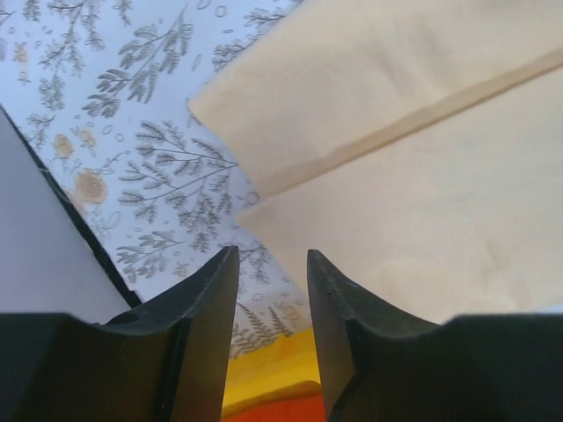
Q: Along the approach vector, what's the offset from the TCP to the cream cloth seen at (x=442, y=220) (millimetres)?
A: About 47 millimetres
Q: Checking alignment with the cream cloth seen at (x=442, y=220): does the arm go left or right?
A: Right
